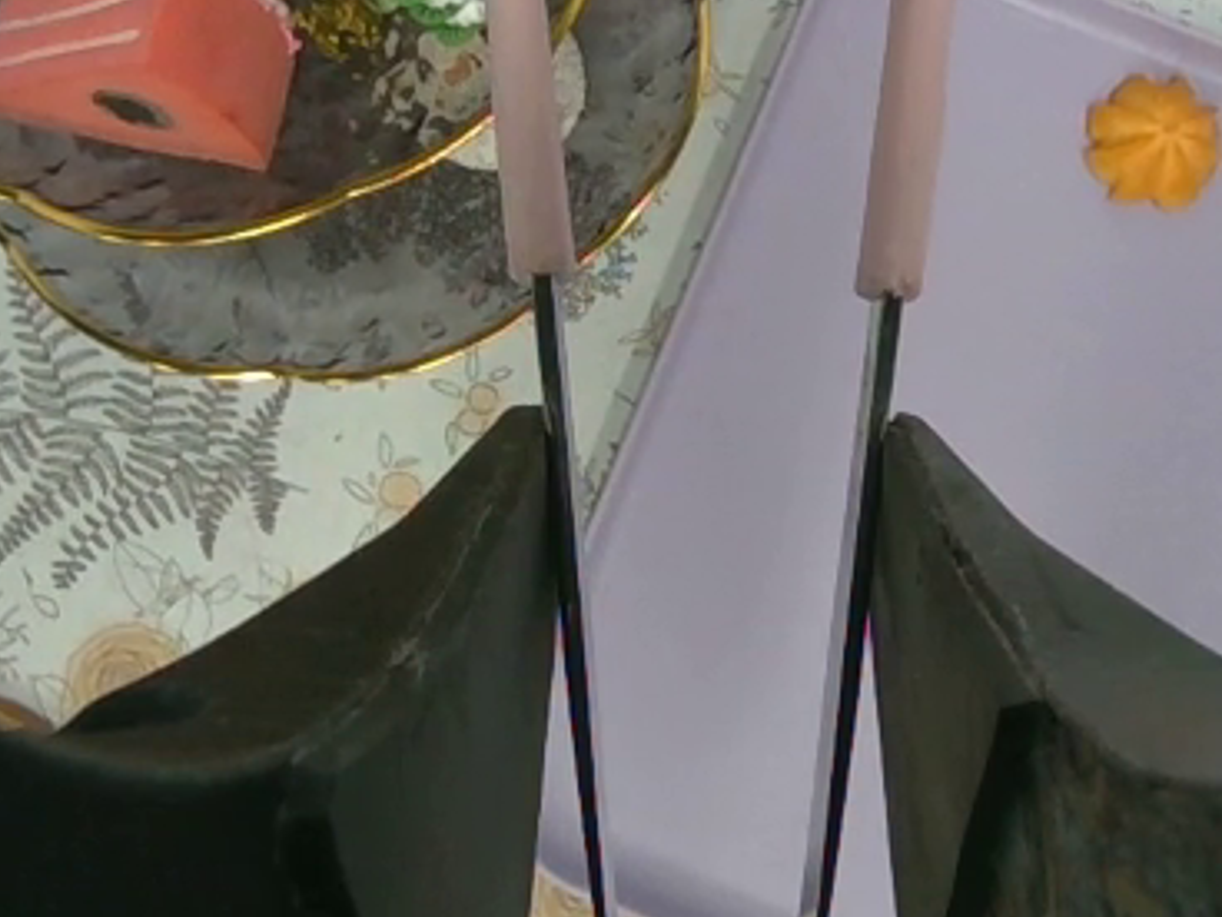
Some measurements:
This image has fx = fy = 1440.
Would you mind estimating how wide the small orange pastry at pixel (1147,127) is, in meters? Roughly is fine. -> 0.04 m.
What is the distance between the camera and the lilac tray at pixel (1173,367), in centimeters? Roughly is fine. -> 44 cm.
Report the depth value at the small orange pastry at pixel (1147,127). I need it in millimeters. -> 443 mm.
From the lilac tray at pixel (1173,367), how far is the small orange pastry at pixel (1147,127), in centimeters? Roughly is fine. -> 7 cm.
